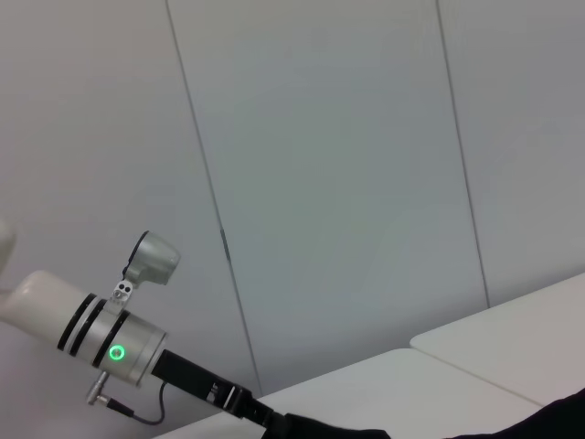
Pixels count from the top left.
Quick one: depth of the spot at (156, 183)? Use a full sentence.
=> Relative to the camera, the spot at (156, 183) sits at a depth of 75.5 centimeters.
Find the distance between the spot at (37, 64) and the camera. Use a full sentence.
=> The camera is separated from the spot at (37, 64) by 69.9 centimeters.
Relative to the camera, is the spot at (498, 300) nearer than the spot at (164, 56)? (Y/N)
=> N
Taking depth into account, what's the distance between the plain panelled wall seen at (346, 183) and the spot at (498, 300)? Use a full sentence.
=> A straight line from the plain panelled wall seen at (346, 183) to the spot at (498, 300) would be 33.4 centimeters long.
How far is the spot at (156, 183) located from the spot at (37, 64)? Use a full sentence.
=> As the crow flies, the spot at (156, 183) to the spot at (37, 64) is 20.4 centimeters.
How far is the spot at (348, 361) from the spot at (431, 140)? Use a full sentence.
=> The spot at (348, 361) and the spot at (431, 140) sit about 36.6 centimeters from each other.
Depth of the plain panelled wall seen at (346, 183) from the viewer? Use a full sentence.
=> Seen from the camera, the plain panelled wall seen at (346, 183) lies at a depth of 83.2 centimeters.
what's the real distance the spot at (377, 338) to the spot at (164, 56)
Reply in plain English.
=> Straight-line distance, the spot at (377, 338) to the spot at (164, 56): 52.0 centimeters.
